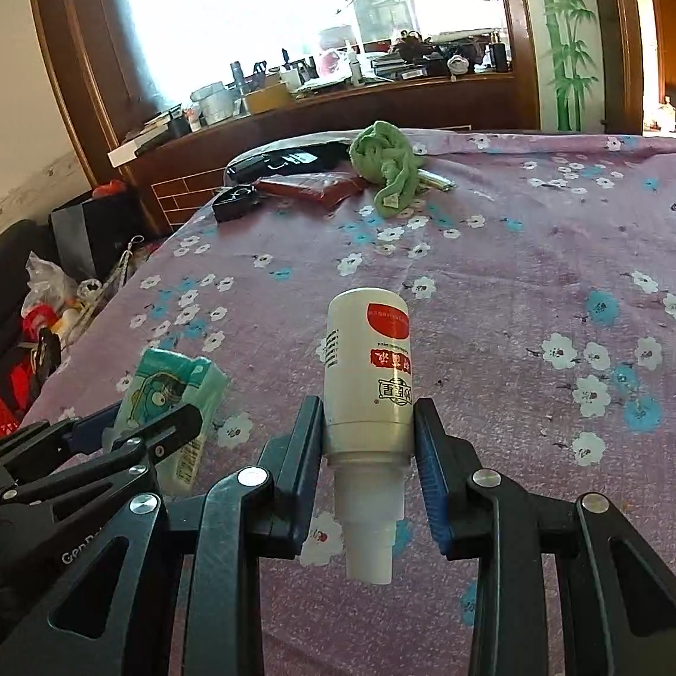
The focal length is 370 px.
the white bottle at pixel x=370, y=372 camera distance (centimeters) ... 11
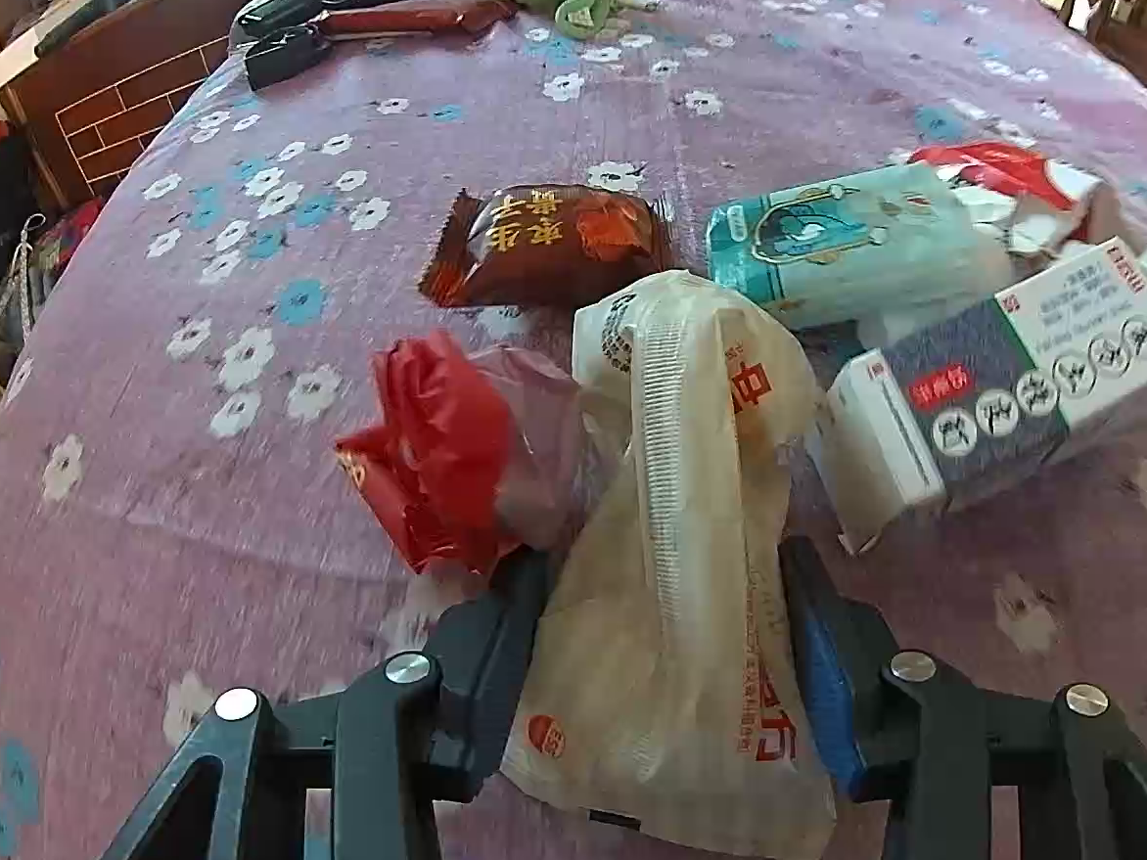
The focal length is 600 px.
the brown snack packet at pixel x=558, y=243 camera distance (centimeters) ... 16
